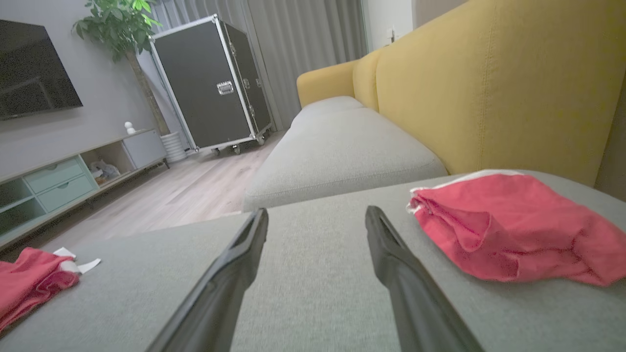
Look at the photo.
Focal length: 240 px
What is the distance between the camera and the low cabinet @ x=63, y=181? 171.9 cm
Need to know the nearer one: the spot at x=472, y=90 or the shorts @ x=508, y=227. the shorts @ x=508, y=227
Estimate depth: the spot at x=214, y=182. 196.8 cm
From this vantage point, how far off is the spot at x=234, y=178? 195.0 cm
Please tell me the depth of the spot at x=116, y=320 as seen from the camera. 25.9 cm
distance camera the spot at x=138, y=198 203.4 cm
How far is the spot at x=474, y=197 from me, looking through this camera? 27.1 cm
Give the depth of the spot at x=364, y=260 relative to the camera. 26.2 cm
